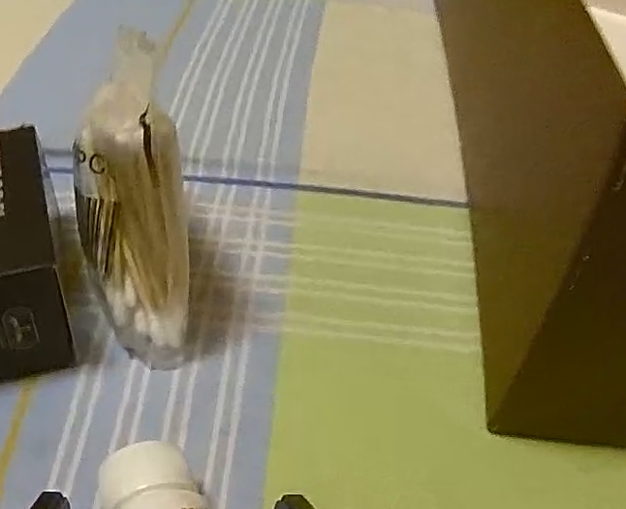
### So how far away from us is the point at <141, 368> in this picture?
0.221 m

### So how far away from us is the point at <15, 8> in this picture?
0.392 m

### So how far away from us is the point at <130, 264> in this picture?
0.215 m

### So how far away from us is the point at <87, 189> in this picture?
0.214 m

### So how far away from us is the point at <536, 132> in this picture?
0.205 m

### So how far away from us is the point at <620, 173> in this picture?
0.145 m

